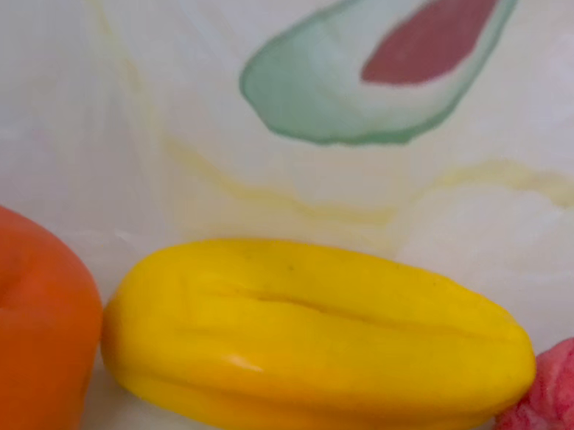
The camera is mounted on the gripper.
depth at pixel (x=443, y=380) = 12.5 cm.
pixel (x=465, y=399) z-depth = 12.5 cm.
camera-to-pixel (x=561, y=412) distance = 12.2 cm.
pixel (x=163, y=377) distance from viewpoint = 12.8 cm.
